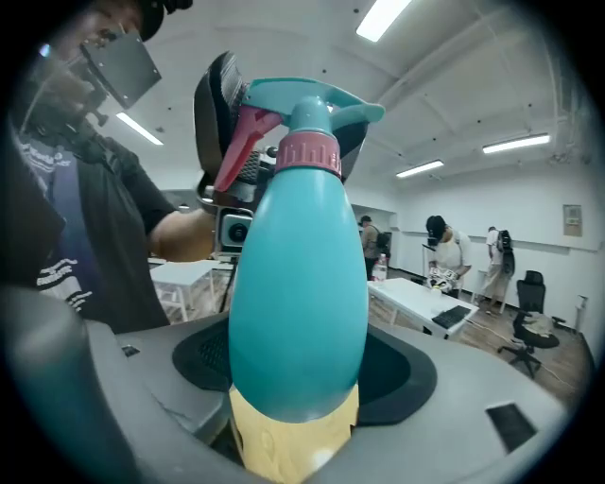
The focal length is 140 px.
I want to know how far the surface at [383, 340] is from the camera. Measure in inches. Roughly is fine.
Answer:
3
